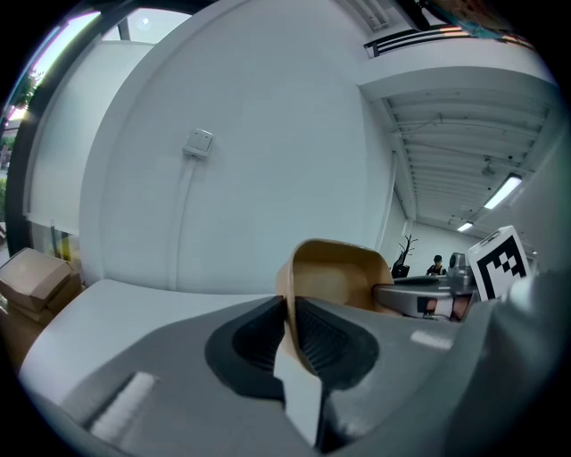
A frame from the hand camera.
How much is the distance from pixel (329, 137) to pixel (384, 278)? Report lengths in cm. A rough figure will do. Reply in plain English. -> approx 79cm
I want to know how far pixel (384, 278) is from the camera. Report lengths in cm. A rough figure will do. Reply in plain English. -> The depth is 16cm.
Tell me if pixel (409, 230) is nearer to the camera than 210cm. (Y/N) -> N
